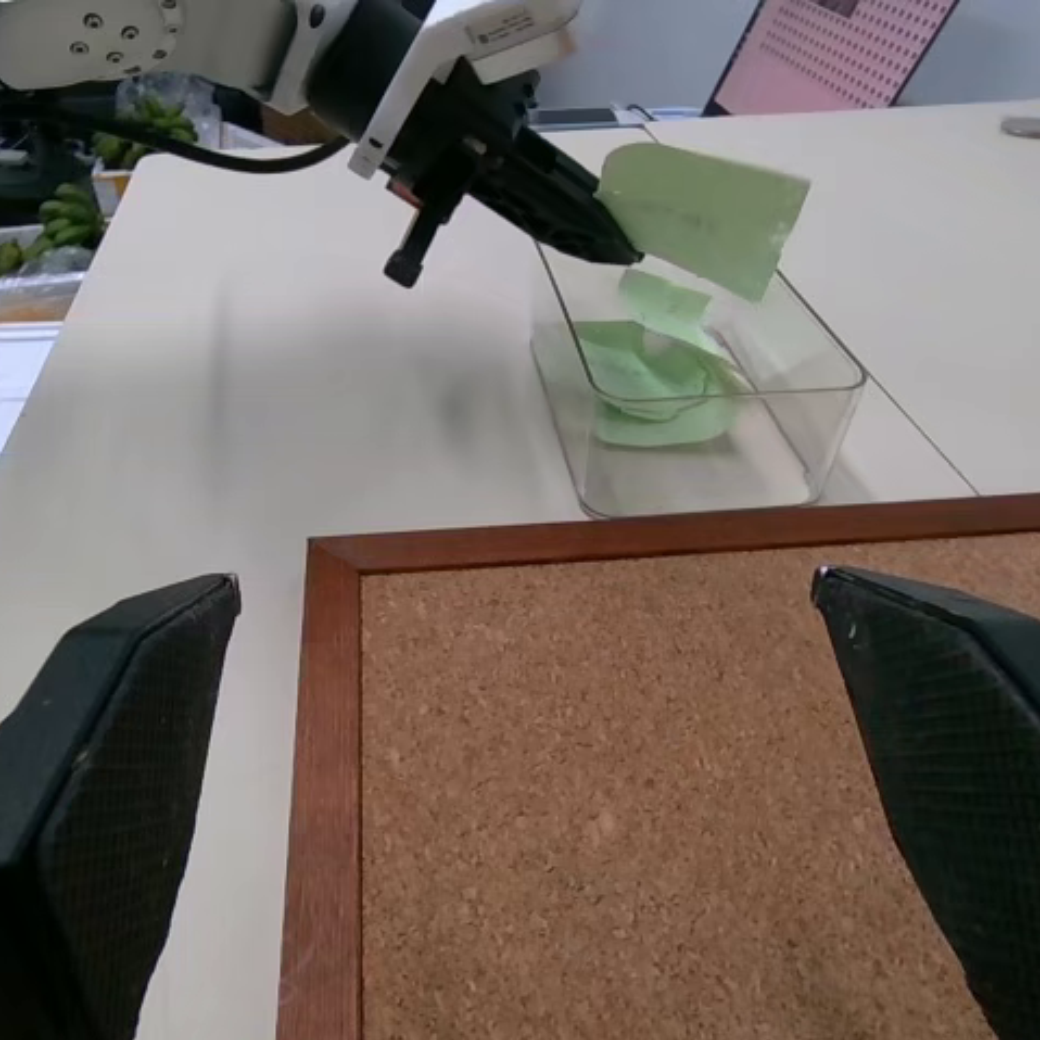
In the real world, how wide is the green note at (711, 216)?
4.3 cm.

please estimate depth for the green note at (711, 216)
31.7 cm.

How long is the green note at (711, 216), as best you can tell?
7.5 cm.

